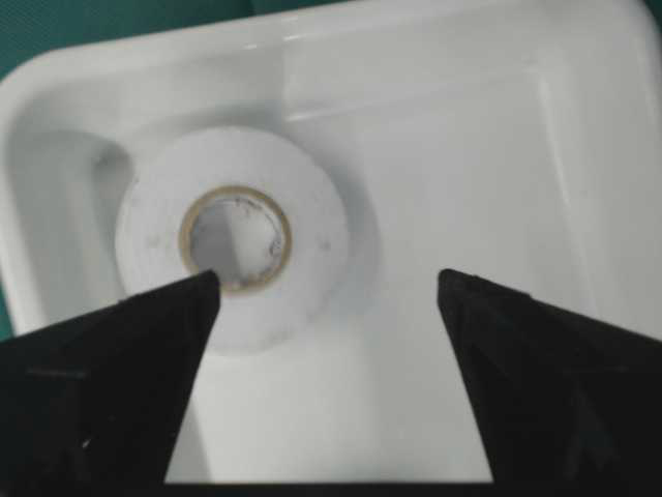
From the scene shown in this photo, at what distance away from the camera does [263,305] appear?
22.4 cm

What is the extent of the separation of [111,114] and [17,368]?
0.137 m

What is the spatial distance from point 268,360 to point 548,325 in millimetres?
151

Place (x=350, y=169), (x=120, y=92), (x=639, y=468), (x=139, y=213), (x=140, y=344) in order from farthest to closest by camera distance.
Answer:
(x=350, y=169), (x=139, y=213), (x=120, y=92), (x=140, y=344), (x=639, y=468)

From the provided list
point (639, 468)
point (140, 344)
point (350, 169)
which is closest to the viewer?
point (639, 468)

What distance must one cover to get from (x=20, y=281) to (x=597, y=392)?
6.28 inches

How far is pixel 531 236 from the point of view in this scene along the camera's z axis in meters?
0.261

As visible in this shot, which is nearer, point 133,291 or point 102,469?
point 102,469

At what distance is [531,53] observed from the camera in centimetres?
24.6

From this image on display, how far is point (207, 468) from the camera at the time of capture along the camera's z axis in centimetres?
23.7

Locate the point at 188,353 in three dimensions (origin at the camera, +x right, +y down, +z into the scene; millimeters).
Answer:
(-28, 19, 135)

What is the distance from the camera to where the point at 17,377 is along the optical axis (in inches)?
3.39

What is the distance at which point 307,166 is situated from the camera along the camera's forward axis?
0.225 meters

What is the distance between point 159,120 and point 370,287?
95 millimetres

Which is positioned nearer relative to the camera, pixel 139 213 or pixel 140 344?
pixel 140 344

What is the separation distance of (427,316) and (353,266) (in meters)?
0.035

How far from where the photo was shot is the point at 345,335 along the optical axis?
24.7cm

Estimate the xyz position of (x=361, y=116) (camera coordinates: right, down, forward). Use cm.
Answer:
(1.3, -5.2, 24.6)

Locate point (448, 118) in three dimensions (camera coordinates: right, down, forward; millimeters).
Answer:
(46, -53, 253)

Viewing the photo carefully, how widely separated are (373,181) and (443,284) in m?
0.104

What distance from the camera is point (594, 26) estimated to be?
8.96 inches

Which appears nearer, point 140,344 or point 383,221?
point 140,344

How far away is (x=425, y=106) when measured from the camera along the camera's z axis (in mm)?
250
